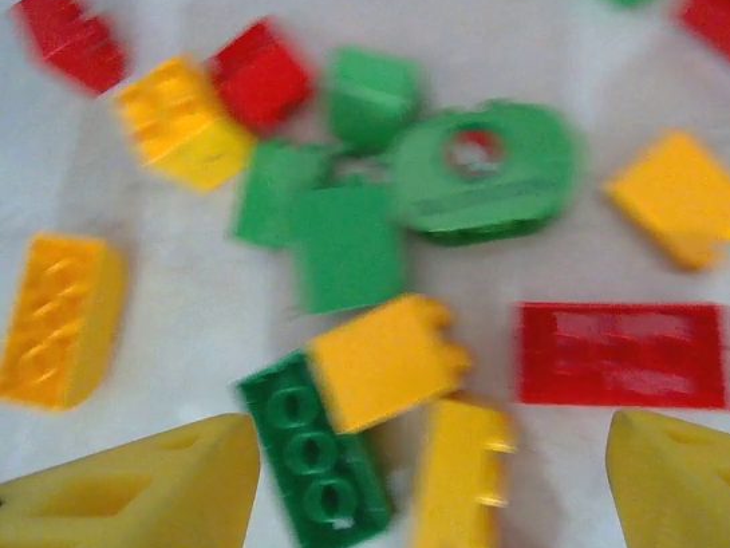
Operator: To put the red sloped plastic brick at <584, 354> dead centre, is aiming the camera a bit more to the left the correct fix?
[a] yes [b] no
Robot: [b] no
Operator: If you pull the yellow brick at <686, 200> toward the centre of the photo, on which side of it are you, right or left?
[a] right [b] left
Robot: [b] left
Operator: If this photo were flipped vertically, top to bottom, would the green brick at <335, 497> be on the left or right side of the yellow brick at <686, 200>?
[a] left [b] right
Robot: [a] left
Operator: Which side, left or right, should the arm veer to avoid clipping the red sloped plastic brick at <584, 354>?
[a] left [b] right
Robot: [a] left
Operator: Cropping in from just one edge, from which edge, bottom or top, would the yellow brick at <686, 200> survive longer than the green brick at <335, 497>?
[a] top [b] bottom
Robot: [b] bottom
